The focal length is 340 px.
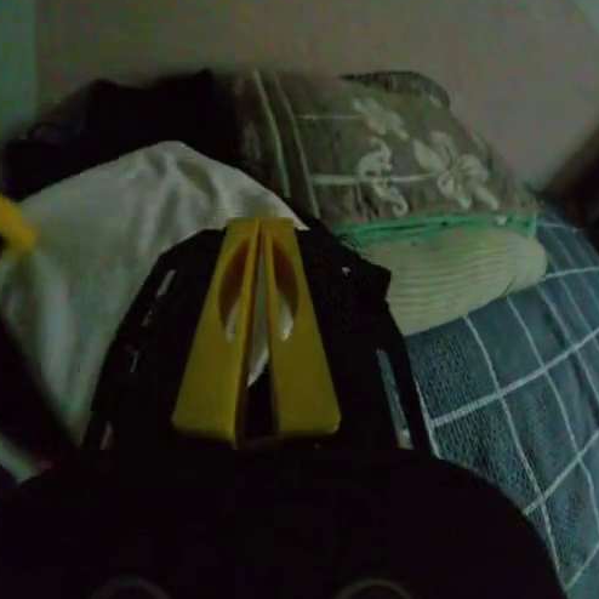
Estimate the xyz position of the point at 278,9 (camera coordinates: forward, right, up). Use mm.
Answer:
(485, -30, 534)

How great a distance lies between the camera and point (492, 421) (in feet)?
1.620

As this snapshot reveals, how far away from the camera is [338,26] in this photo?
53.9 centimetres

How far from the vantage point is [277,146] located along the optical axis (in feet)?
1.606

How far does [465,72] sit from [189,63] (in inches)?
26.80

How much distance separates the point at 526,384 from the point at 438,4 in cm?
79.0

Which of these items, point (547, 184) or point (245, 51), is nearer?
point (245, 51)

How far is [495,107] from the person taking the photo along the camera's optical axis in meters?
0.808

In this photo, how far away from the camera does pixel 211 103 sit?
57.0 centimetres

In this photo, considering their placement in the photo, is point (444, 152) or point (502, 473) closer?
point (502, 473)

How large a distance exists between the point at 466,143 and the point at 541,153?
0.763 m

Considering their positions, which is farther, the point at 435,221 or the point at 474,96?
the point at 474,96

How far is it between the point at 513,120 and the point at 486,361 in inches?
31.39

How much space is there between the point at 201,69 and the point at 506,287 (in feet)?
2.377

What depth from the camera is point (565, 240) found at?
1.003 metres

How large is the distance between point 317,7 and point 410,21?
0.722 ft

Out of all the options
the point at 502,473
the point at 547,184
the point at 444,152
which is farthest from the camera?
the point at 547,184

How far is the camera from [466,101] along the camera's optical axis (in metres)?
0.772

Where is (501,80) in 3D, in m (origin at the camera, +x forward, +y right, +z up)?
(0.731, 0.583, 0.569)

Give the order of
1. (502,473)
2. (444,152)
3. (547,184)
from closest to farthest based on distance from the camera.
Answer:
1. (502,473)
2. (444,152)
3. (547,184)

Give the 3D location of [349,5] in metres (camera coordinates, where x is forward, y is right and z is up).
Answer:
(0.504, 0.113, 0.563)

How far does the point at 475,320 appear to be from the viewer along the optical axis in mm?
612

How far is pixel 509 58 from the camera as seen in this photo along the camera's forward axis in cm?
66.7
